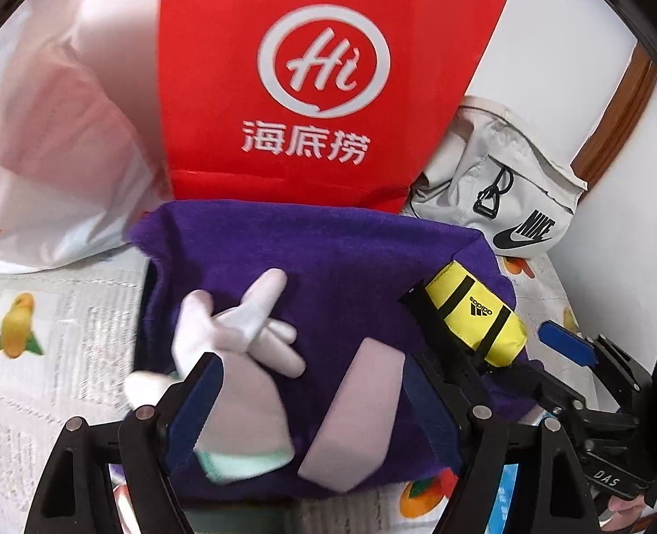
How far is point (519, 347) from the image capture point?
196mm

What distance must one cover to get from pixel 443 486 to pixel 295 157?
29.0 centimetres

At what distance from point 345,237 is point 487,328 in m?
0.15

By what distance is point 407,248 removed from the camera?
0.892 ft

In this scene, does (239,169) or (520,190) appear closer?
(239,169)

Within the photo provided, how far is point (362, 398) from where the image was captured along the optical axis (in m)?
0.13

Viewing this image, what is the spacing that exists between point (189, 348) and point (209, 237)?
0.357ft

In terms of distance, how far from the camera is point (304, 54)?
13.3 centimetres

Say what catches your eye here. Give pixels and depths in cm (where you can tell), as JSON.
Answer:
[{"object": "printed newspaper sheet", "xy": [50, 331]}, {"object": "white glove-shaped toy", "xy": [237, 327], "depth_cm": 14.5}, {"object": "purple plush cloth", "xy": [340, 260], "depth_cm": 24.4}, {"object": "white plastic bag", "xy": [41, 153]}, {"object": "grey Nike bag", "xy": [509, 197], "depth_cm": 25.8}, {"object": "dark book", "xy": [237, 531]}]

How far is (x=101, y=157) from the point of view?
0.13 m

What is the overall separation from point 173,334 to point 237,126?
15.2 centimetres

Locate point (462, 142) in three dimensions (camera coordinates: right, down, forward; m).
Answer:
(0.141, -0.132, 0.243)

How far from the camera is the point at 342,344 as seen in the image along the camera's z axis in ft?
0.66

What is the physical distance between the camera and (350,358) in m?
0.20

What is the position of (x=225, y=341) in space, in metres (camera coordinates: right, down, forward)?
(-0.054, 0.039, 0.132)

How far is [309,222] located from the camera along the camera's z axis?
0.23 m

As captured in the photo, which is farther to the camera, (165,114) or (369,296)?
(369,296)

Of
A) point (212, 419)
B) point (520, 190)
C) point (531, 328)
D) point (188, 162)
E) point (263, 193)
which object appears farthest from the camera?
point (531, 328)
